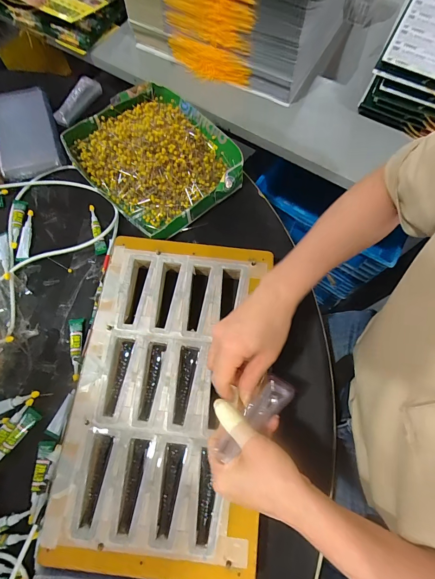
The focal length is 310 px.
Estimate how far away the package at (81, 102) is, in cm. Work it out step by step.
Edge pixels: (96, 81), (56, 123)
Actual size ≈ 10.3 cm
Size in the image = sqrt((96 - 56)^2 + (123 - 81)^2) = 58 px
Distance = focal length * actual size / size in the image = 310 * 10.3 / 58 = 55.1 cm
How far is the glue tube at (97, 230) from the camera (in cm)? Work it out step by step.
Edge pixels: (91, 204), (101, 255)
Actual size ≈ 7.8 cm
Size in the image = sqrt((101 - 91)^2 + (255 - 204)^2) = 52 px
Distance = focal length * actual size / size in the image = 310 * 7.8 / 52 = 46.5 cm
